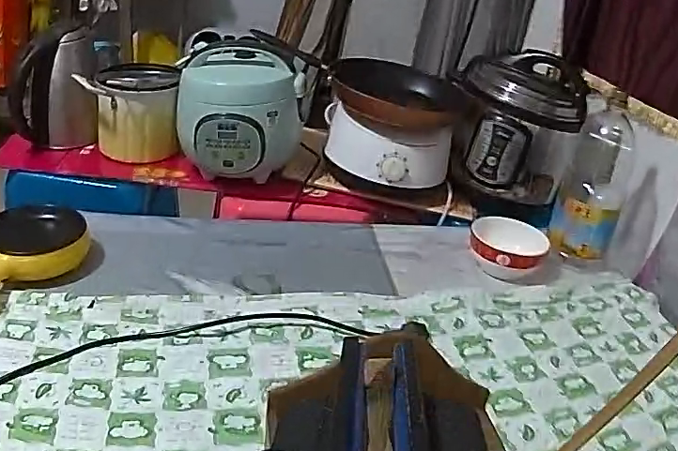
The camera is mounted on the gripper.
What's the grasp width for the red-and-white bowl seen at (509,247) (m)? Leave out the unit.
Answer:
0.112
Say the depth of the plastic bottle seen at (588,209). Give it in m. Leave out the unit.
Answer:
0.856
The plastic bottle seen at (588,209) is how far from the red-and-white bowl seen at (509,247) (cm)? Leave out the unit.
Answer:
14.6
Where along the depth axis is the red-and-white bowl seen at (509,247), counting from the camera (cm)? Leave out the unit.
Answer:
83.2
